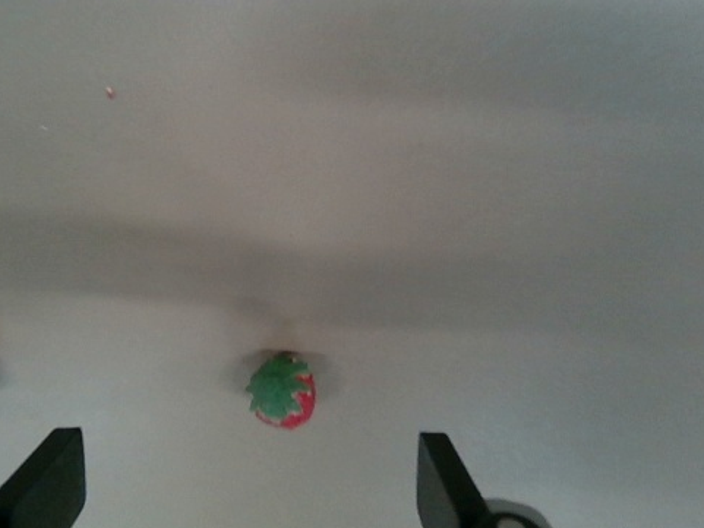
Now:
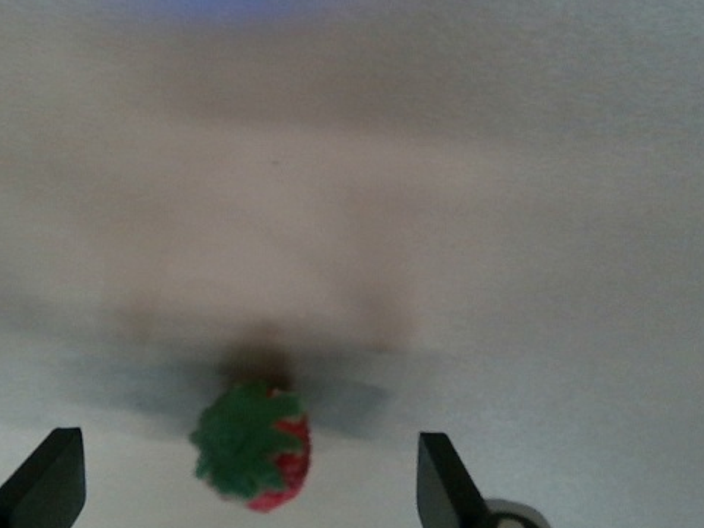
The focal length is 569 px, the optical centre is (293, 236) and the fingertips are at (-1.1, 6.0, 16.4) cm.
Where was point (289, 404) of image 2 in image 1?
[302, 366]
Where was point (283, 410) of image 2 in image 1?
[298, 369]
